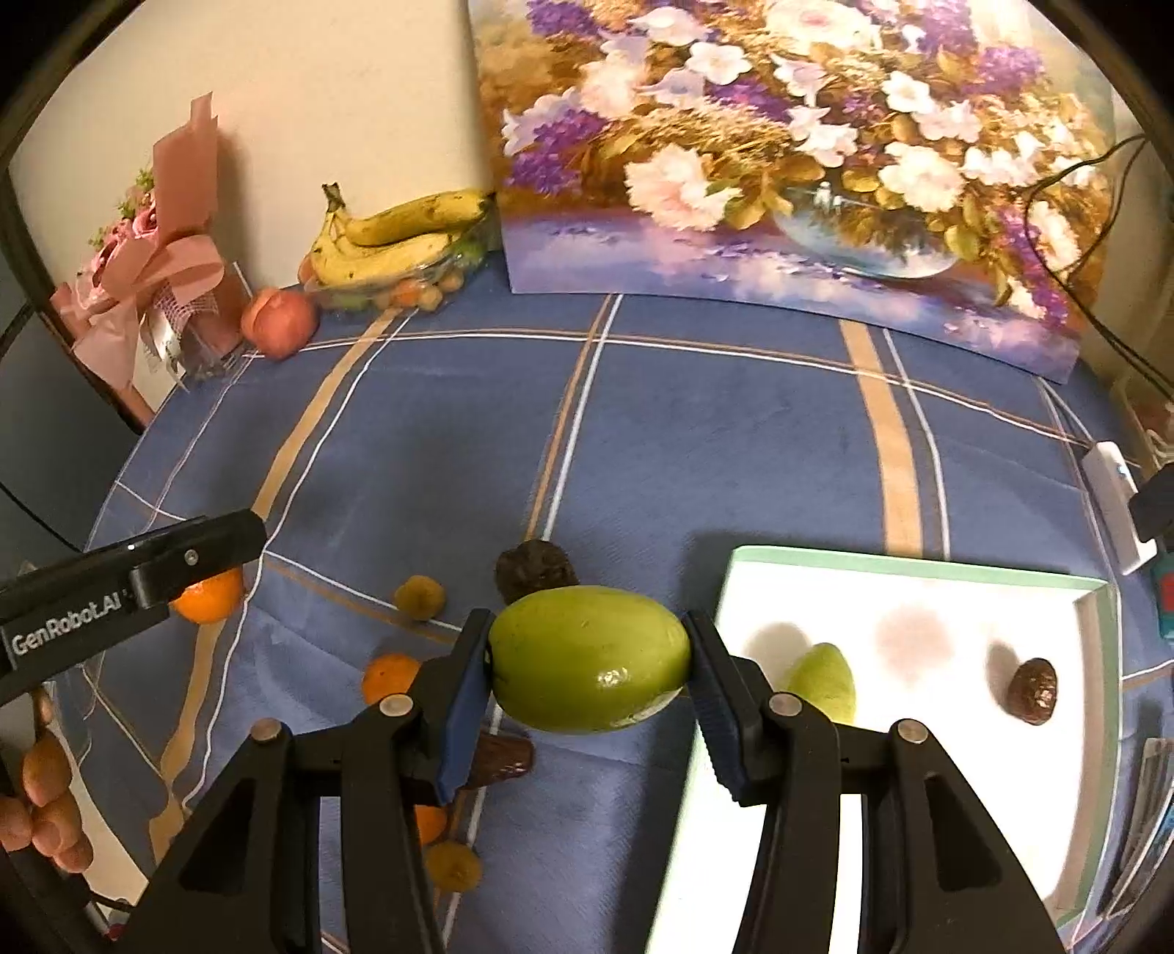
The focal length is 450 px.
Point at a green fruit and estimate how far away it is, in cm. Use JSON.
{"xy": [580, 657], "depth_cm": 9.5}
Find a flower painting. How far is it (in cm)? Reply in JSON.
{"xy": [829, 157], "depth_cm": 22.4}
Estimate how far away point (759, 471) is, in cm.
24.8
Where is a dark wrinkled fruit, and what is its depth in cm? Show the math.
Pixel: (536, 564)
Edges: (494, 579), (568, 557)
Span in pixels = √((568 − 494)² + (579 − 557)²) = 77 px
True span ≈ 3.7 cm
Distance from the camera = focal length × true span / span in pixels = 450 × 3.7 / 77 = 21.6 cm
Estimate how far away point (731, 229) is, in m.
0.294
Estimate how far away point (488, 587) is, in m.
0.237
